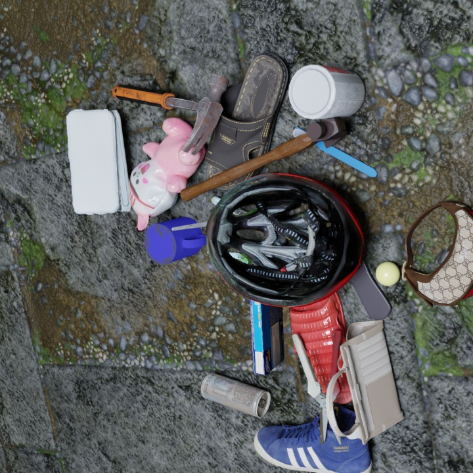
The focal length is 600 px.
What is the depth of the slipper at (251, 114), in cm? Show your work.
Edge pixels: (266, 52), (232, 167)
True span across the line of sight ≈ 21.0 cm
Span in the image = sqrt((266 - 232)^2 + (167 - 52)^2) = 120 px
Depth = focal length * true span / span in the image = 600 * 21.0 / 120 = 105.0 cm
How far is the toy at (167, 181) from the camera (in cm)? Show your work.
Edge pixels: (190, 126), (135, 213)
True span across the line of sight ≈ 19.9 cm
Span in the image = sqrt((190 - 135)^2 + (213 - 126)^2) = 103 px
Depth = focal length * true span / span in the image = 600 * 19.9 / 103 = 115.9 cm
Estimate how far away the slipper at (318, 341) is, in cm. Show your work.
Edge pixels: (316, 302), (338, 403)
True span across the line of sight ≈ 18.6 cm
Span in the image = sqrt((338 - 316)^2 + (403 - 302)^2) = 103 px
Depth = focal length * true span / span in the image = 600 * 18.6 / 103 = 108.3 cm
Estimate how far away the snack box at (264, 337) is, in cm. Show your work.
Edge pixels: (264, 304), (267, 374)
True span across the line of sight ≈ 12.9 cm
Span in the image = sqrt((267 - 264)^2 + (374 - 304)^2) = 70 px
Depth = focal length * true span / span in the image = 600 * 12.9 / 70 = 110.6 cm
